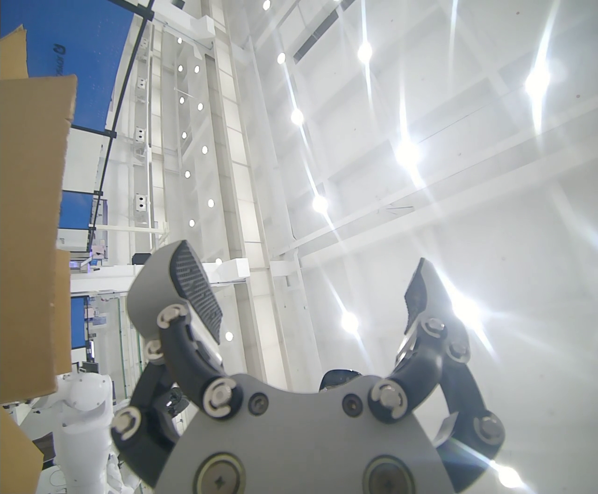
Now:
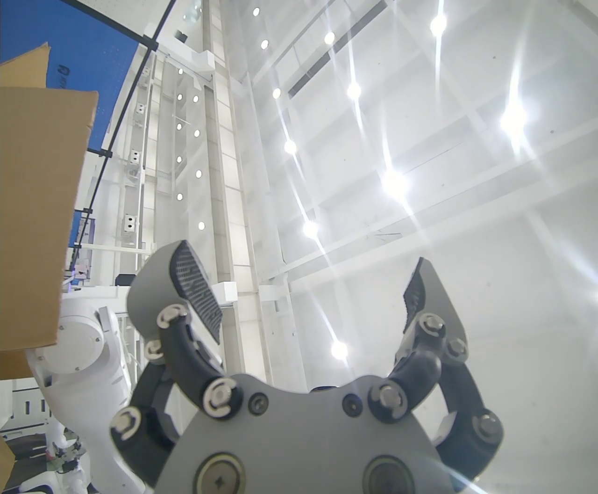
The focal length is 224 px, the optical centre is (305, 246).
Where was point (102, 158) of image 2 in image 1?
[106, 138]
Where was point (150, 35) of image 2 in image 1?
[145, 4]
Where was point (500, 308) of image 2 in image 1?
[513, 282]
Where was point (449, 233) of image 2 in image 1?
[465, 206]
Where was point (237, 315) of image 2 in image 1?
[250, 289]
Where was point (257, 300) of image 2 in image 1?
[268, 275]
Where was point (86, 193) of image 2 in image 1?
[95, 175]
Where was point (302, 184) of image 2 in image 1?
[310, 156]
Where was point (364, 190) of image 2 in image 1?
[376, 161]
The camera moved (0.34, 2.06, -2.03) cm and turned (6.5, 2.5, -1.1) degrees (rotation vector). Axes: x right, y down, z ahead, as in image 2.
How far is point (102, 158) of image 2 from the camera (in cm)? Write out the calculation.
Match in image 1: (106, 138)
Lens distortion: too large to triangulate
Estimated depth ≈ 234.0 cm
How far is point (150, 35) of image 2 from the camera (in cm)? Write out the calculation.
Match in image 1: (145, 4)
Lens distortion: too large to triangulate
Estimated depth ≈ 156.5 cm
